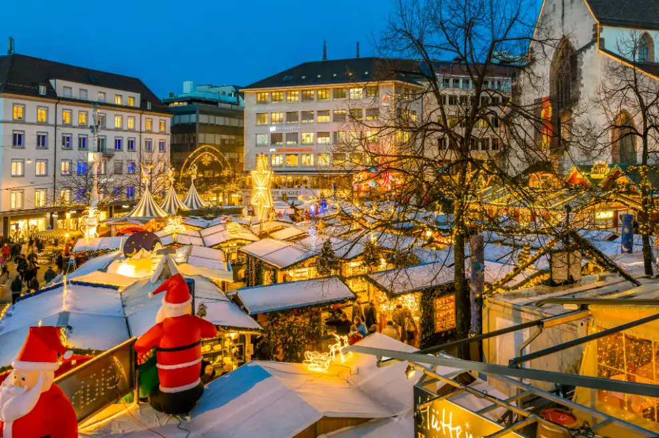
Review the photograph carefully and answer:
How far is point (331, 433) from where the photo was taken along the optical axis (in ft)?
16.8

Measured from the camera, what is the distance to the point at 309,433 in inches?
195

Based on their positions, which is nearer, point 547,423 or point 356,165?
point 547,423

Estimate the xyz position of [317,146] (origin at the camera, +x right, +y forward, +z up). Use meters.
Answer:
(-1.35, 58.31, 8.41)

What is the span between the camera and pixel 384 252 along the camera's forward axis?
13508 mm

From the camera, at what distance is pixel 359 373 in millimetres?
6473

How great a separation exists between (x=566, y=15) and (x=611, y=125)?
24841 millimetres

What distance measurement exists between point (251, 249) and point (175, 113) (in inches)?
2264

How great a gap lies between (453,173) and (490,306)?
419 cm

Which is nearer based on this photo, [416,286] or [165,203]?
[416,286]

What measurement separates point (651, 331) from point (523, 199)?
5.64 metres

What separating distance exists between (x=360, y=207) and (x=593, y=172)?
13.9 meters

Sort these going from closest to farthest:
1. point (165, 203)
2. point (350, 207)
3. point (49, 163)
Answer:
1. point (350, 207)
2. point (165, 203)
3. point (49, 163)

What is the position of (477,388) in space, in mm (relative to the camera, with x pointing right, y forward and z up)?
(1738, 5902, -1984)

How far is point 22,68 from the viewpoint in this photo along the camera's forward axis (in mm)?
41781

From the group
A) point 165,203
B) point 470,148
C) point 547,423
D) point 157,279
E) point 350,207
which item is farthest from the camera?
point 165,203

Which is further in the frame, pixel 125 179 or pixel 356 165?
pixel 125 179

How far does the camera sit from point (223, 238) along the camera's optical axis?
2003 centimetres

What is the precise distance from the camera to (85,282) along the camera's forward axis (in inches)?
409

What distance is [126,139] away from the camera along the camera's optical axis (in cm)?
4947

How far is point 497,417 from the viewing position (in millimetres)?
4988

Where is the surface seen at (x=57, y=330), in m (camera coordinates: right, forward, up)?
(-2.42, 4.48, -0.99)

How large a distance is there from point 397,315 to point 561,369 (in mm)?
5404
